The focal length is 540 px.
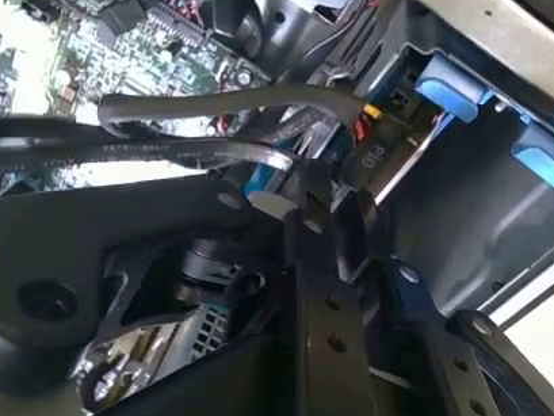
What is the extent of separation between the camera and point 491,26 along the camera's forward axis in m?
0.109

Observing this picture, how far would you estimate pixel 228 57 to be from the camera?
283 millimetres

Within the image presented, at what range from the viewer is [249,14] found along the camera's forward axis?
26.7 cm

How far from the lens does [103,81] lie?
0.306m

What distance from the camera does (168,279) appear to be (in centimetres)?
10.3

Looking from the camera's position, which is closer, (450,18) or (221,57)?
(450,18)

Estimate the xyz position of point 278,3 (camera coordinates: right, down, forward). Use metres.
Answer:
(0.001, -0.104, 0.274)

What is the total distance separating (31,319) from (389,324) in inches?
2.54

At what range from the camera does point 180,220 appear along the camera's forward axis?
98 mm

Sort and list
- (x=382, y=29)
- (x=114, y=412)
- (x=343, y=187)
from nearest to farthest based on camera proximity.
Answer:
(x=114, y=412)
(x=343, y=187)
(x=382, y=29)

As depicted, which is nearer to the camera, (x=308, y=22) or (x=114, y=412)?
(x=114, y=412)

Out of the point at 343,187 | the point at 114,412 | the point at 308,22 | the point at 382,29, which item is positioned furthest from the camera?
the point at 308,22

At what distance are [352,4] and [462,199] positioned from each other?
9.0 cm

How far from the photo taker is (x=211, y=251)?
103mm

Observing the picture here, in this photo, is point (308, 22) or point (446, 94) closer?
point (446, 94)

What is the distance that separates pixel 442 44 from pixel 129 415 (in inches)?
4.25

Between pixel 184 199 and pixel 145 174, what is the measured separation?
227 millimetres

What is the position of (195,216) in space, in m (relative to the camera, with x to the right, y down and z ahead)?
(-0.015, 0.002, 0.100)

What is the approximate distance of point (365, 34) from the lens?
17.9 cm

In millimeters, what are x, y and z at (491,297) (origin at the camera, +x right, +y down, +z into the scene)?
(67, 28, 162)

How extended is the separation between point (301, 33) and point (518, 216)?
156mm

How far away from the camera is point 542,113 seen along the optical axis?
0.131m

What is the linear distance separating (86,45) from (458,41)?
0.226m
